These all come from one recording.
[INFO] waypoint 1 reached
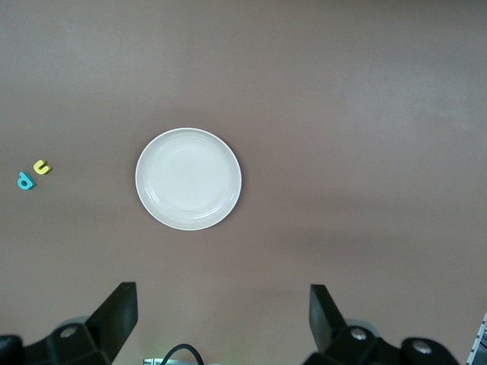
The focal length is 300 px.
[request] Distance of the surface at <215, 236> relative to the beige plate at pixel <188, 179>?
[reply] Approx. 132 millimetres
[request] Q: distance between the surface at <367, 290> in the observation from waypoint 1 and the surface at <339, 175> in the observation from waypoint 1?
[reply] Approx. 276 millimetres
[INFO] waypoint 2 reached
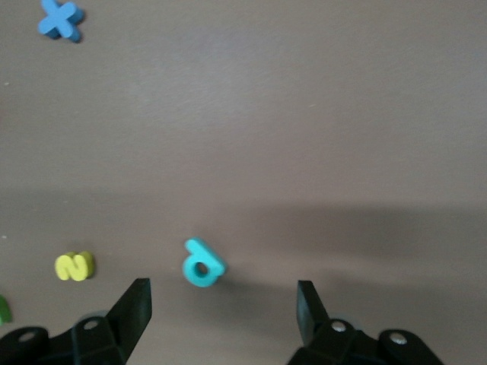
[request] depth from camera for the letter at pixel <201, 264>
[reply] Approx. 205 millimetres
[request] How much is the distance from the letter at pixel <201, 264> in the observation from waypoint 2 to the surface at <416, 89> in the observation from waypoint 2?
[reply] Approx. 178 millimetres
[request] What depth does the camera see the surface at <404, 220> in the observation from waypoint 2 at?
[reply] Approx. 185 millimetres
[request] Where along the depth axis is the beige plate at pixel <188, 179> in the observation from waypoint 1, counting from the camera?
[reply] Approx. 578 millimetres
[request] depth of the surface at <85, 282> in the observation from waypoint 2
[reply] Approx. 221 millimetres
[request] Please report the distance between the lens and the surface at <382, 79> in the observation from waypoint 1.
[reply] Approx. 553 millimetres
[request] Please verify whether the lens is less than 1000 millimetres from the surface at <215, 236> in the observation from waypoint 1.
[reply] Yes
